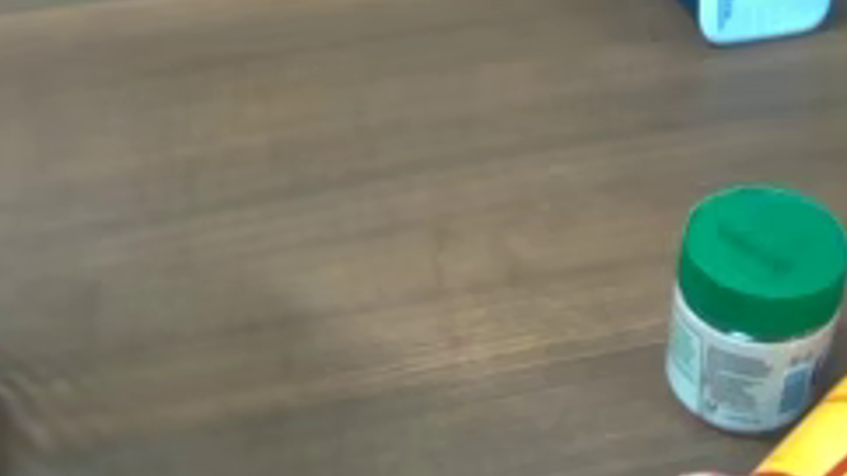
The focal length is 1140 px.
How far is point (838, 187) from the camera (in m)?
0.607
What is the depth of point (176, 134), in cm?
64.6
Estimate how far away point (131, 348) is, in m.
0.522
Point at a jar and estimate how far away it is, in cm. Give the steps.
Position in the image: (764, 267)
Endpoints: (731, 427), (778, 190)
Size in pixels = √((778 − 731)² + (427 − 190)²) = 242 px
Actual size ≈ 10.0 cm
Distance = focal length × actual size / size in pixels = 1140 × 10.0 / 242 = 47.1 cm
